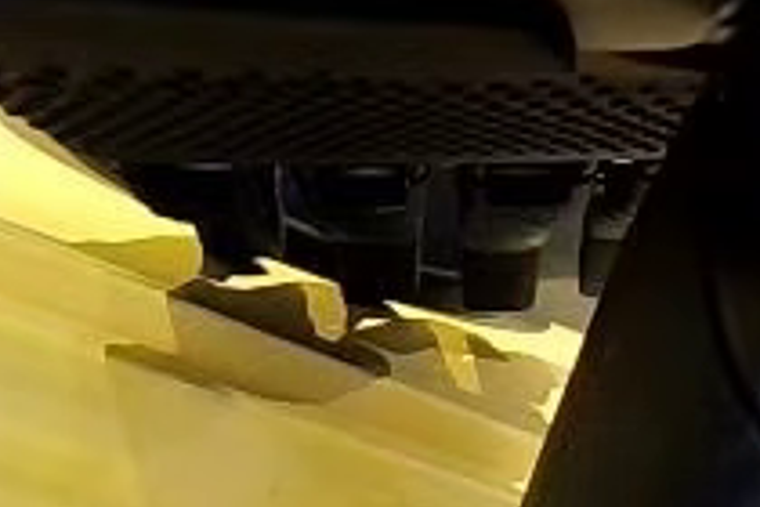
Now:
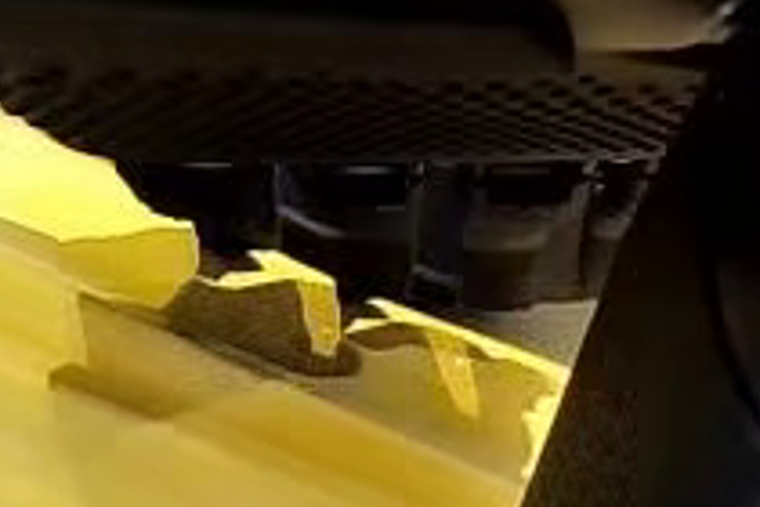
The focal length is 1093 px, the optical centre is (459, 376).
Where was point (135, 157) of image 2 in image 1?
on the gripper
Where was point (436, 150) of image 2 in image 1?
on the gripper
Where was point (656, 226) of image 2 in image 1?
on the gripper
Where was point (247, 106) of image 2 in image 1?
on the gripper
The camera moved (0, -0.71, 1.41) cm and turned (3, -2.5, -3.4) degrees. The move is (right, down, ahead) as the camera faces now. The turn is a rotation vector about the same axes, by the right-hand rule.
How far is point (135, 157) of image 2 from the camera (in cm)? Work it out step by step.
Same point in image 1: it moves with the camera, so can't triangulate
Depth ≈ 9.2 cm
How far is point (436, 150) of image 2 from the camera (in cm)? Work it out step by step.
Same point in image 1: it moves with the camera, so can't triangulate
Depth ≈ 8.4 cm
